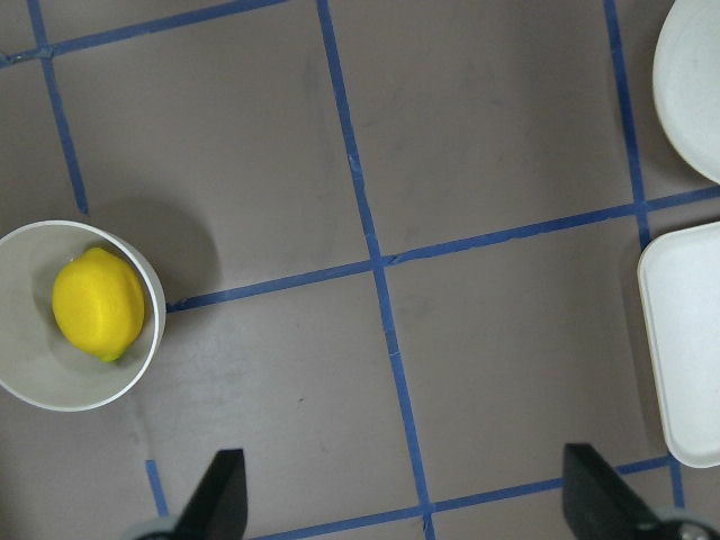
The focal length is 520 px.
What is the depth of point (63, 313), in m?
0.422
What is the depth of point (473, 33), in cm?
44.4
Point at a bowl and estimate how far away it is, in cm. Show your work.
Location: (33, 381)
Opposite edges: (83, 224), (83, 410)
Span in the image = 410 - 224 = 186 px
Real span ≈ 15.0 cm
Distance from the camera = focal length · real span / span in the image = 520 · 15.0 / 186 = 41.9 cm
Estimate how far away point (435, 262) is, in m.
0.469
